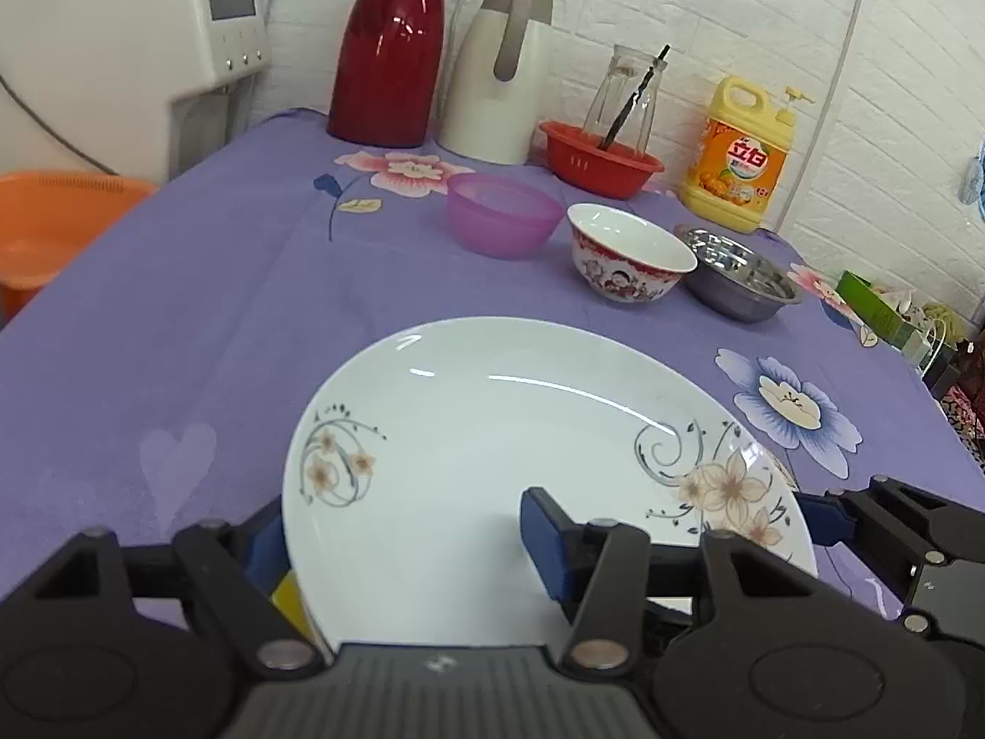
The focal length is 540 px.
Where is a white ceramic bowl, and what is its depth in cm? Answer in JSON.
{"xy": [614, 265], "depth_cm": 37.1}
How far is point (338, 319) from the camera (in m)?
0.31
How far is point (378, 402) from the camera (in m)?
0.18
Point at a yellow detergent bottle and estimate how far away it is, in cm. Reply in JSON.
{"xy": [729, 184], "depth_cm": 70.6}
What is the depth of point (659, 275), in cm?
36.6
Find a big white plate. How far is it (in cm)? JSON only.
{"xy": [414, 453], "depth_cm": 17.6}
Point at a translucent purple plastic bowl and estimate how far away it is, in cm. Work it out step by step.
Position in the image: (498, 216)
Opposite edges: (447, 207), (555, 227)
Apparent size = √((555 − 447)² + (227 − 207)²) = 110 px
Physical size ≈ 8.7 cm
Depth = focal length × physical size ÷ apparent size = 540 × 8.7 ÷ 110 = 42.7 cm
